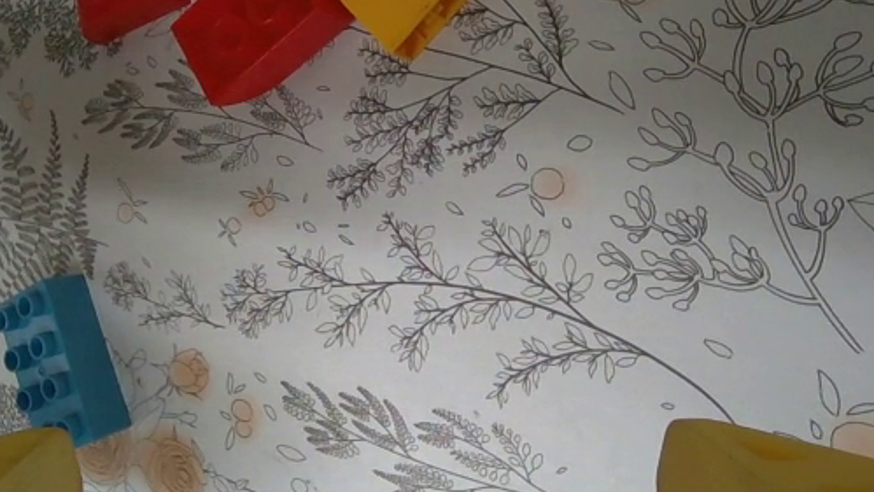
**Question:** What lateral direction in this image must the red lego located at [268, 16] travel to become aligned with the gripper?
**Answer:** Right

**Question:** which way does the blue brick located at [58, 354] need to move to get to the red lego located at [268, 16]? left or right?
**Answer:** Right

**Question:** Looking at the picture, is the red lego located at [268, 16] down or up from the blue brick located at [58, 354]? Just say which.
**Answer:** Up

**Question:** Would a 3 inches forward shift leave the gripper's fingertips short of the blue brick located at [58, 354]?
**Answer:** Yep

